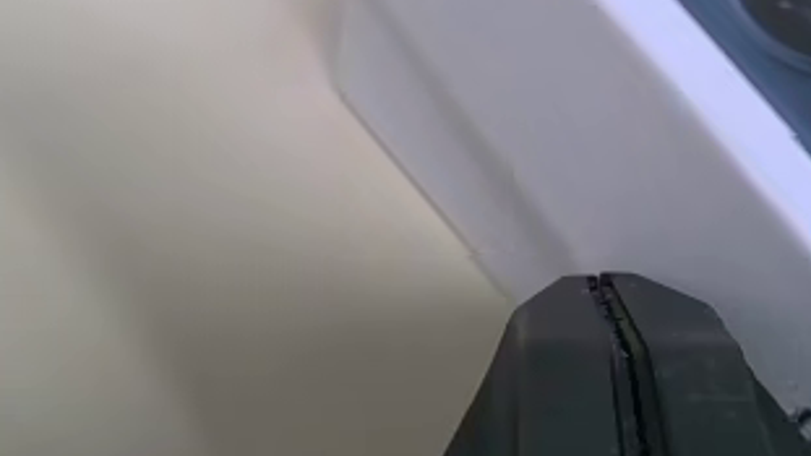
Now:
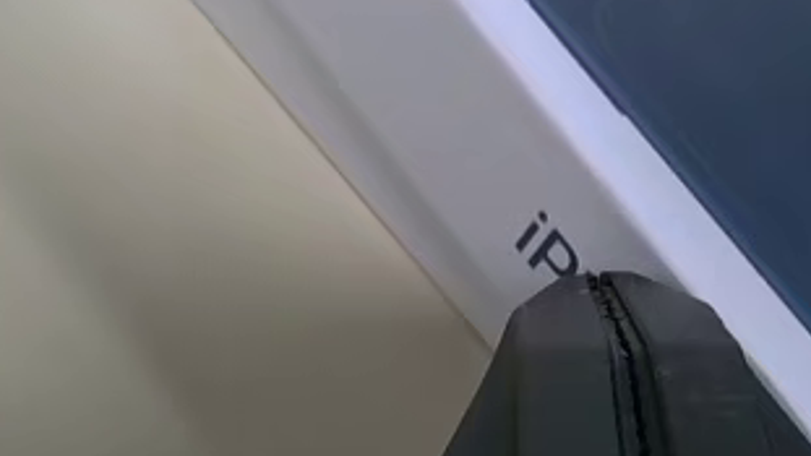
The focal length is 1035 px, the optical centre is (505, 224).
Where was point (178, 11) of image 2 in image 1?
[353, 137]
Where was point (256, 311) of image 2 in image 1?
out of view
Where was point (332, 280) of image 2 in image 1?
hidden
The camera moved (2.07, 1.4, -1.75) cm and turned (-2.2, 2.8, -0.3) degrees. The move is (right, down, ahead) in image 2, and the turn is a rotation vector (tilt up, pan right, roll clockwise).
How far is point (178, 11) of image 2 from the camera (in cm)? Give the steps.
Same point in image 1: (353, 137)
Lens distortion: small
With the camera's turn undone = (353, 137) rotated by (2.2, -2.8, 0.3) degrees = (301, 95)
Disparity in x = 301 - 178 = 123 px
Pixels from centre = 301 - 505 = -204 px
Depth = (focal length · move right - pixels from centre · move ahead) / disparity = (1035 · 2.07 - (-204) · (-1.75)) / 123 = (2142.45 - 357) / 123 = 1785.45 / 123 = 14.5 cm
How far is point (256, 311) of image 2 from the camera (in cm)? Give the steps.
Same point in image 1: out of view, so can't triangulate
Estimated depth ≈ 11.9 cm
